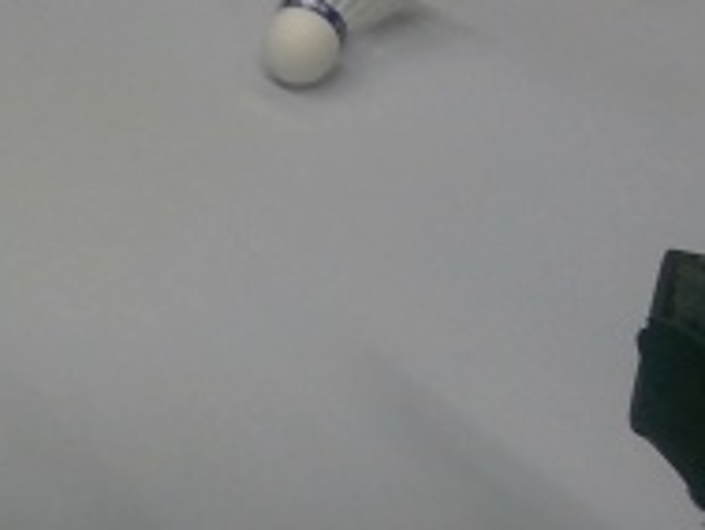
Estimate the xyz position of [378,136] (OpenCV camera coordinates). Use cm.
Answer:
(0.7, -4.1, 26.0)

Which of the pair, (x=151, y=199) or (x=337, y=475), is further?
(x=151, y=199)

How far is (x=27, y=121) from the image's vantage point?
23.9 cm

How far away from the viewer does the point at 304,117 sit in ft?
0.856

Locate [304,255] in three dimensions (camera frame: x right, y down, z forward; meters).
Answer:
(-0.013, -0.003, 0.215)

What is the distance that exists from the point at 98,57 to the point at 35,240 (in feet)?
0.312

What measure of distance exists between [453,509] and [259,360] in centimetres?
5.3

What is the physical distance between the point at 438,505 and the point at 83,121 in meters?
0.155

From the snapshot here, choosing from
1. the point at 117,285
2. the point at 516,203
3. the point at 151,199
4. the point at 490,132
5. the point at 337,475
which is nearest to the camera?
the point at 337,475

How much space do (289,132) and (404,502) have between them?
0.418 feet

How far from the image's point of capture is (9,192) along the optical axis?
0.214m

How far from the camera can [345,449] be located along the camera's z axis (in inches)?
6.88

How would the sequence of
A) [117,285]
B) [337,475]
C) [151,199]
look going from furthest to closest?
[151,199] > [117,285] > [337,475]

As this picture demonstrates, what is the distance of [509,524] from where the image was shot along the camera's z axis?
0.555 ft

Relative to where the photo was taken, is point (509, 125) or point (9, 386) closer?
point (9, 386)

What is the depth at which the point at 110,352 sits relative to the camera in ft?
0.596

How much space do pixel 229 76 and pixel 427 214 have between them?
89mm

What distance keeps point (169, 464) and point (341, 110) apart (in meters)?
0.142

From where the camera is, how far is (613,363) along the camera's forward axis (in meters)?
0.205

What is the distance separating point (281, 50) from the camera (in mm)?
263

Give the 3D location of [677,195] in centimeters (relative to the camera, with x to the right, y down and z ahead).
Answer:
(9.4, -2.1, 25.9)

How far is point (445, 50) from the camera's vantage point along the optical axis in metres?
0.305

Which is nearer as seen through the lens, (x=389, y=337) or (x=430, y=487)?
(x=430, y=487)
